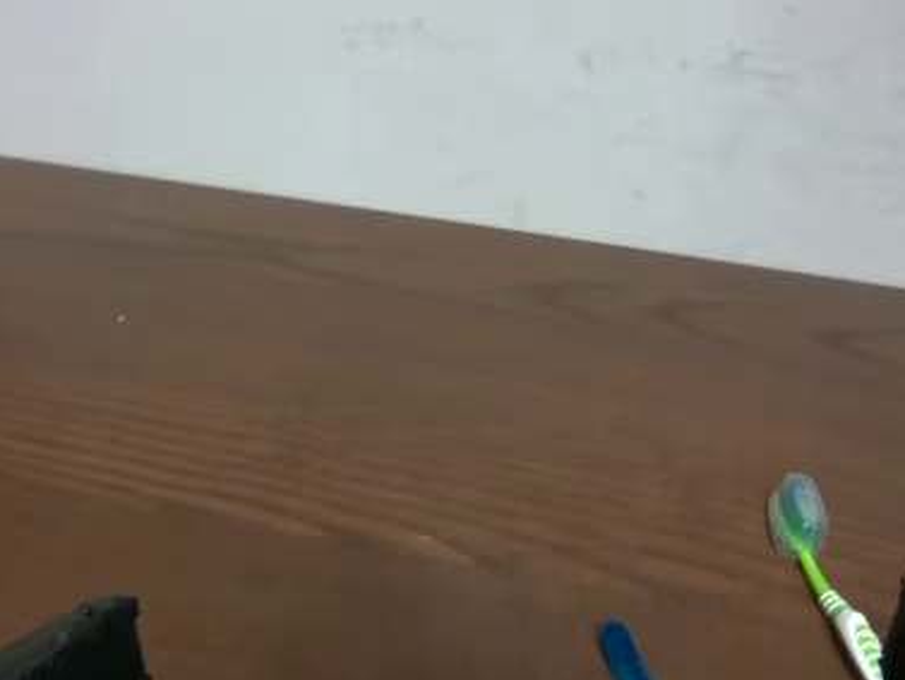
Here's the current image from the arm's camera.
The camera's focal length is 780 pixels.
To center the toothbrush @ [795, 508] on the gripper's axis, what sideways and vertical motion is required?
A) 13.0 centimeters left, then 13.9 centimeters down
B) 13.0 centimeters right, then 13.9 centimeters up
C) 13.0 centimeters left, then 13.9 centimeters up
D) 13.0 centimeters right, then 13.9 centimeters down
D)
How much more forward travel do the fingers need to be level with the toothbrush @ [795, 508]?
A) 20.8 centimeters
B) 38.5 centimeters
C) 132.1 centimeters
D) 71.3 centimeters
A)
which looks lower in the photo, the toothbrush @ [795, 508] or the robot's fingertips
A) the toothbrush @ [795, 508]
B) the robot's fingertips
B)
